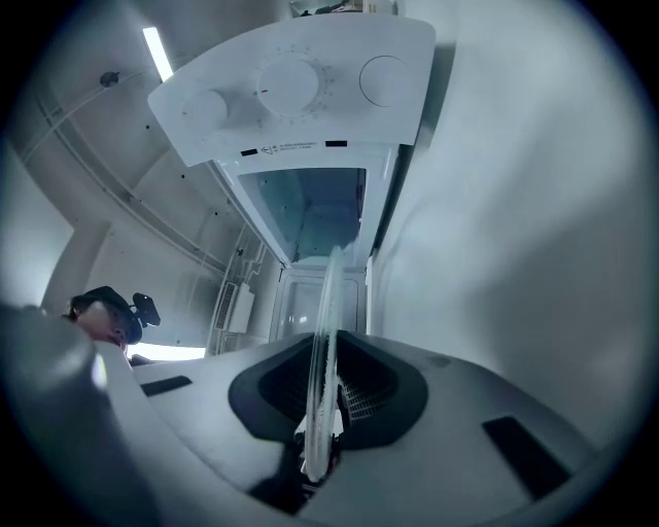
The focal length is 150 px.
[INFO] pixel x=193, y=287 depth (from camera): 2.2 metres.
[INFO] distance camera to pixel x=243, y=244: 3.3 metres.
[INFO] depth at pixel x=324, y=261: 0.4 metres.
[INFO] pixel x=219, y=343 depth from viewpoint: 2.7 metres.
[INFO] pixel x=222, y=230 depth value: 2.9 metres.
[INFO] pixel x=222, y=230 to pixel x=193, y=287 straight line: 1.3 metres.
